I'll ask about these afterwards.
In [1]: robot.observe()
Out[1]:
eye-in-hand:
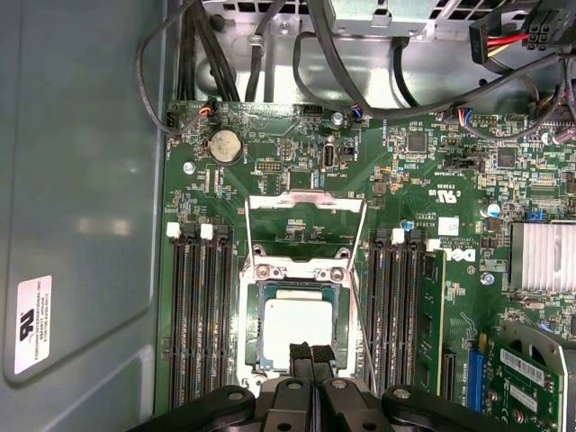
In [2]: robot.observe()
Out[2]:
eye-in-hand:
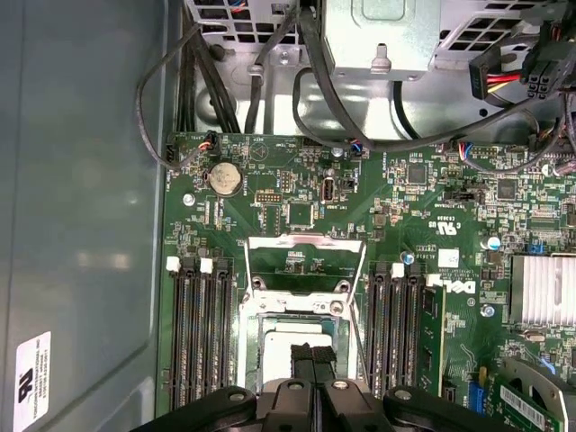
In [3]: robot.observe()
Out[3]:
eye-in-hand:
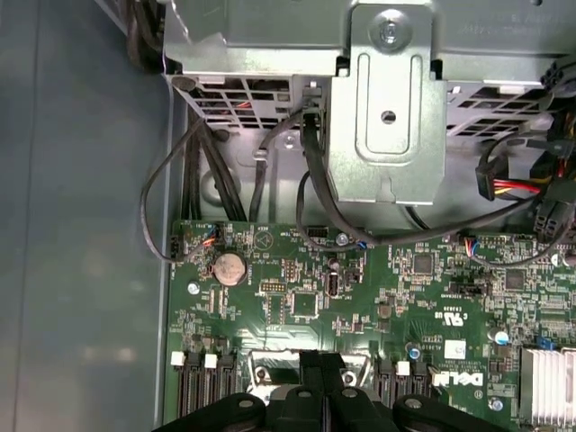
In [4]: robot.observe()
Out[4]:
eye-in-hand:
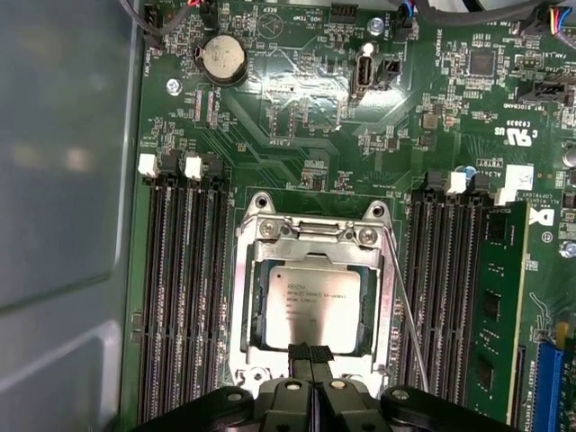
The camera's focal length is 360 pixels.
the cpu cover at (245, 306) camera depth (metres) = 0.171
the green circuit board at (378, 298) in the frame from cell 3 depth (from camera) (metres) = 0.227
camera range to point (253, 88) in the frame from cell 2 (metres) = 0.246
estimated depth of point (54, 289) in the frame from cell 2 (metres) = 0.131
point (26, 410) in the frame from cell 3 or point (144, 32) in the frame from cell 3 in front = point (26, 410) in the frame from cell 3
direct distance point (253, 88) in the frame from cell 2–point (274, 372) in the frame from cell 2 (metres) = 0.188
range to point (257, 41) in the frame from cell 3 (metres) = 0.151
